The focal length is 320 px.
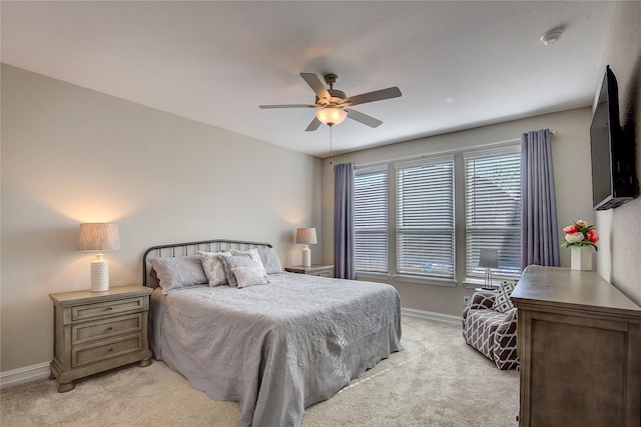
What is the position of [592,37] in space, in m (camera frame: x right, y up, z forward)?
(1.99, 1.29, 2.35)

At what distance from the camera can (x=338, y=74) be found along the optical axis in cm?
290

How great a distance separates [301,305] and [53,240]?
2.47 m

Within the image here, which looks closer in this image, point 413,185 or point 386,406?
point 386,406

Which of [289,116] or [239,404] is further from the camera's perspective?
[289,116]

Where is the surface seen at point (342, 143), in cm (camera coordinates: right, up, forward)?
(35, 115, 527)

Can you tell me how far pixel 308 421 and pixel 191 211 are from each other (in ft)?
9.54

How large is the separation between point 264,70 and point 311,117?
1234 mm

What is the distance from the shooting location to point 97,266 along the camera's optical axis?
307cm

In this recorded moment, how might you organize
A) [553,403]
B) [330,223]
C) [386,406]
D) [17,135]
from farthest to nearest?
[330,223] → [17,135] → [386,406] → [553,403]

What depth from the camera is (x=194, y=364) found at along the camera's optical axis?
2.78m

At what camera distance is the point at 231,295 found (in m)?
3.09

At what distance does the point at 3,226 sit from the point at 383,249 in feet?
15.3

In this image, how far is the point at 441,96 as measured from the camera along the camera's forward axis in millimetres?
3404

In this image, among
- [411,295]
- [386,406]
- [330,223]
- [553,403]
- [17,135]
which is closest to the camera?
[553,403]

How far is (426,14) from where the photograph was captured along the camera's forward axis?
2.11 m

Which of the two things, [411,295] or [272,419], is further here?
[411,295]

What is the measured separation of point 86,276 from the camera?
325 centimetres

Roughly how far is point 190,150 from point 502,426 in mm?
4208

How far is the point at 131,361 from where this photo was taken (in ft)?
10.1

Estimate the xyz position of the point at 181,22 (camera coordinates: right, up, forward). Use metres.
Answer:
(-0.95, 1.32, 2.21)

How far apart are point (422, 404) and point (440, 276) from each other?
2559mm

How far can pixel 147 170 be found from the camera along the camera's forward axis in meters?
3.78
